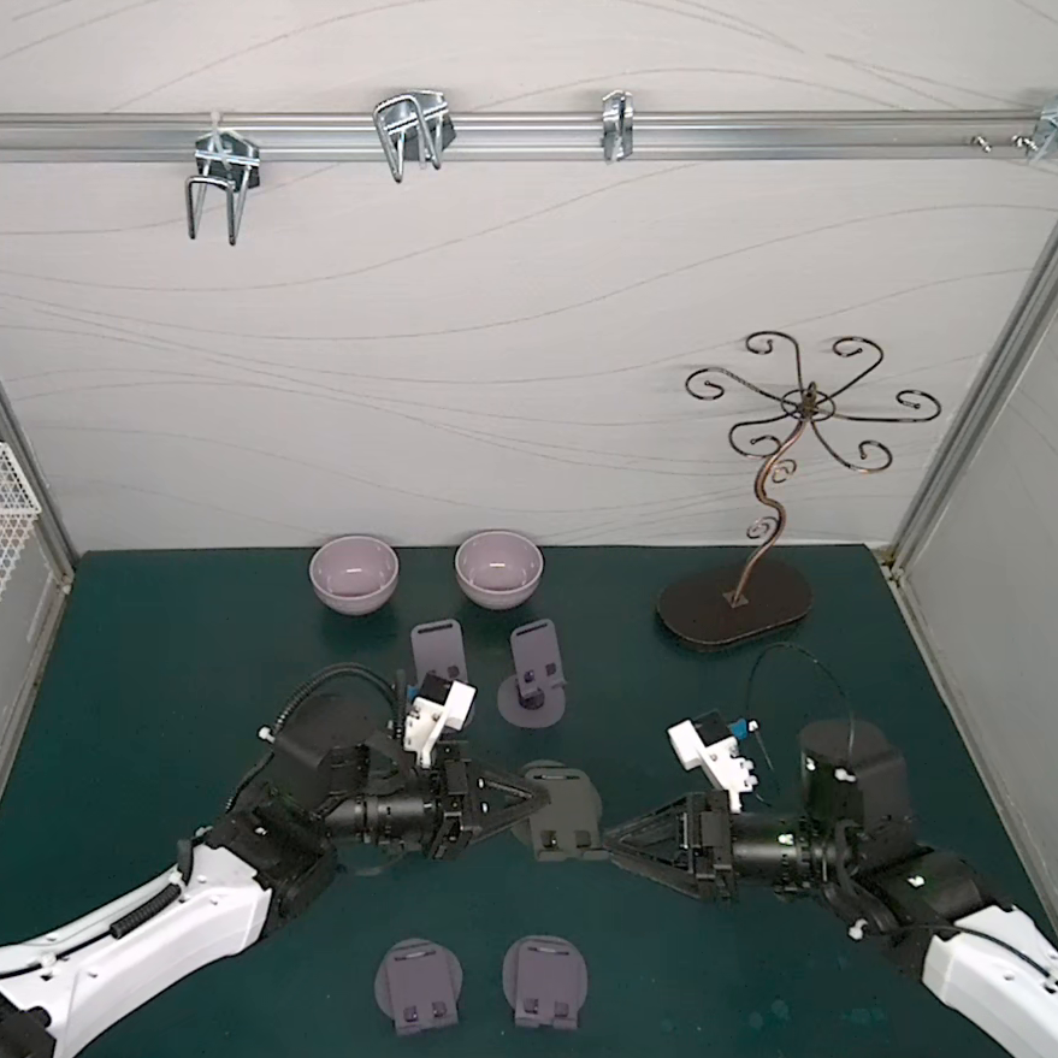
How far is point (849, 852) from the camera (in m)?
0.623
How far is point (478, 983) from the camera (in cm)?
86.5
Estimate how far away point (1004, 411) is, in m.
1.062
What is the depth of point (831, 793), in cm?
62.5
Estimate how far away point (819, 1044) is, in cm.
82.3
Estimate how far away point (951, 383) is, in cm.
107.1
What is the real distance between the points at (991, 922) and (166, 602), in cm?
98.3
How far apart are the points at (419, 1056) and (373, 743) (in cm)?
37.7
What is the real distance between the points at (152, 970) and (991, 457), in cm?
111.0
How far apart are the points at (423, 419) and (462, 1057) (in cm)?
73.3
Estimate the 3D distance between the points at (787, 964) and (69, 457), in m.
1.037
